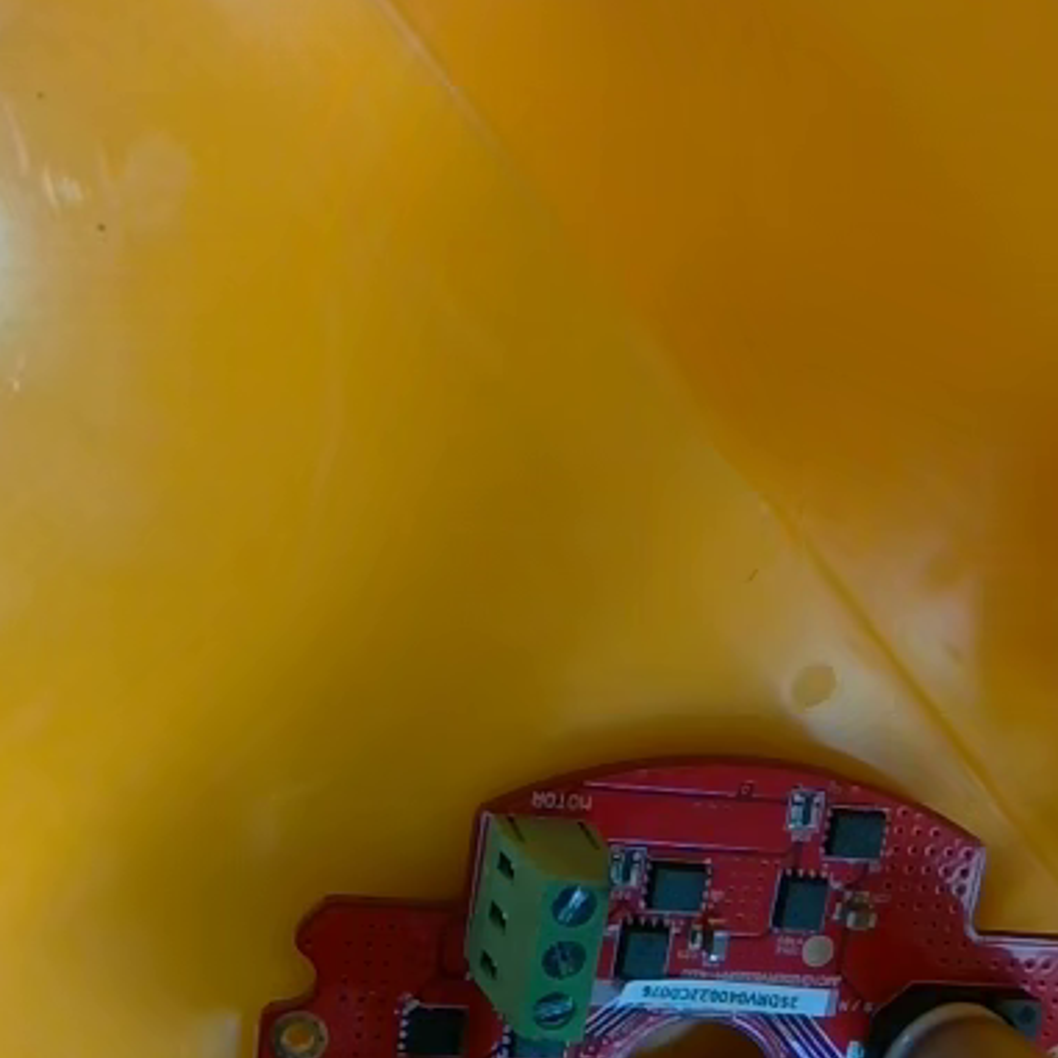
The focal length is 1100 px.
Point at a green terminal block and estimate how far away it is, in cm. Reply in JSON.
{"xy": [540, 912], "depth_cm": 9.4}
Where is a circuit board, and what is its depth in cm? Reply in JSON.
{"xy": [784, 912], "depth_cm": 11.0}
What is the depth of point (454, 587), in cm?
10.1
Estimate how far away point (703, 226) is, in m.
0.094
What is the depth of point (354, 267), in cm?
9.1
